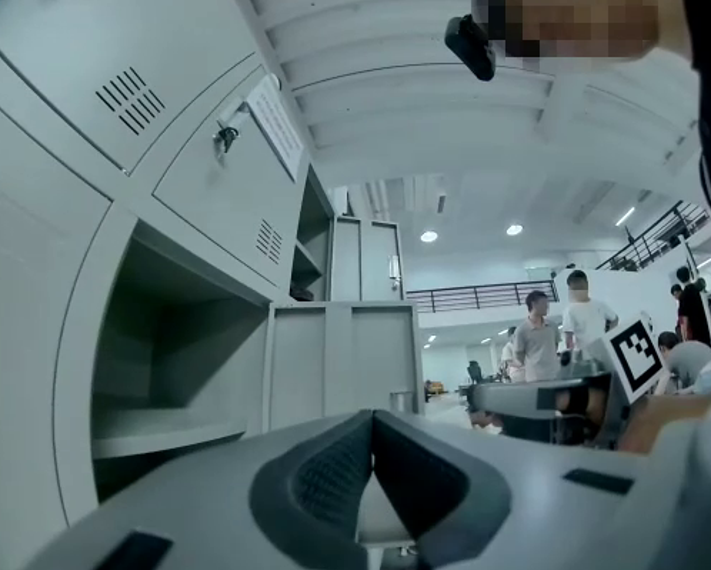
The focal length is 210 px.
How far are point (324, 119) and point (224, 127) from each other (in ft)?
4.941

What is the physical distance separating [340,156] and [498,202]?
14.671 ft

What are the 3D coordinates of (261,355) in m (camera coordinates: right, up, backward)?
(-0.168, -0.122, -0.357)

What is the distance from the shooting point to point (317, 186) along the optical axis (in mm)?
679

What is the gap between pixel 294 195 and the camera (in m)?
0.489

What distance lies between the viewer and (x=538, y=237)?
5.109 meters

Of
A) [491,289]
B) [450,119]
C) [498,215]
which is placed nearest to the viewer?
[450,119]

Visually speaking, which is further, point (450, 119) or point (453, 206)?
point (453, 206)

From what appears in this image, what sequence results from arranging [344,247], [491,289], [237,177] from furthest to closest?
[491,289]
[344,247]
[237,177]

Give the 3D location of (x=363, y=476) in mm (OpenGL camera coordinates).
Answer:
(3, -94, -84)

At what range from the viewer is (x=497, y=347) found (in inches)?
203.98

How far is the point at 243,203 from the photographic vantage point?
314mm

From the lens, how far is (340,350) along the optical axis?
1.103 feet

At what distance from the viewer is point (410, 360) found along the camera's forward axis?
33.1 centimetres

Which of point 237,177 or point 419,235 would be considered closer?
point 237,177

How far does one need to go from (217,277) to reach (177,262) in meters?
0.059

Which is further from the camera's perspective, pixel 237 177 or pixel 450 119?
pixel 450 119

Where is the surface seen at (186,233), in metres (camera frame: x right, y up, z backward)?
(-0.191, 0.061, -0.210)

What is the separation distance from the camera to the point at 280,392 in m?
0.326

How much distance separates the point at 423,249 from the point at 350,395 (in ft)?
20.226

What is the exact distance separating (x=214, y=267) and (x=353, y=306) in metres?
0.216

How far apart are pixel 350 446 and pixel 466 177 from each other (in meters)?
4.994

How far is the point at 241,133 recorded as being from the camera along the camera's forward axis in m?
0.305
